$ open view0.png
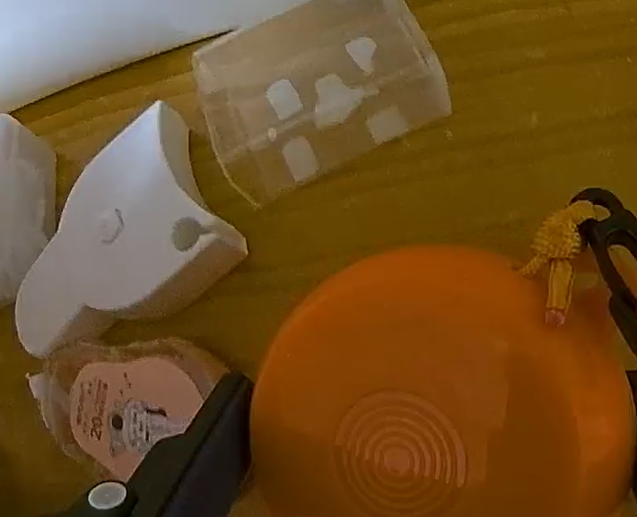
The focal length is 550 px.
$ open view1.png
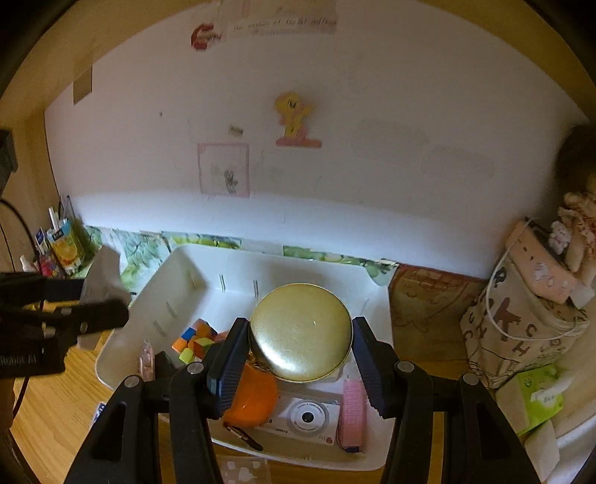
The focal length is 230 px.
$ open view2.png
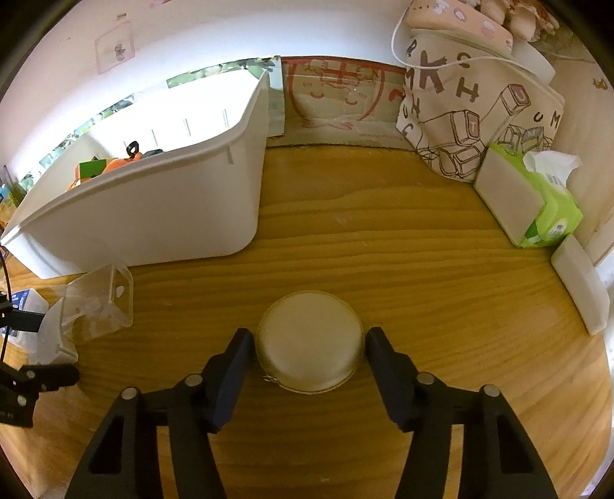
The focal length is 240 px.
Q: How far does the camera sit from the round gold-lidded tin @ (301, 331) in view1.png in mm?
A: approx. 107 mm
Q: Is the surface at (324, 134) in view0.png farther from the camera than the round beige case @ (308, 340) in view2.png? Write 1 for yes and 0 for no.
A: 1
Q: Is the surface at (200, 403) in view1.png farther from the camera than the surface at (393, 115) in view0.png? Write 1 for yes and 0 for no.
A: 0
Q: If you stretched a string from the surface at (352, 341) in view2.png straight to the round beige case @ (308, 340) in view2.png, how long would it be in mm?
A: approx. 21 mm
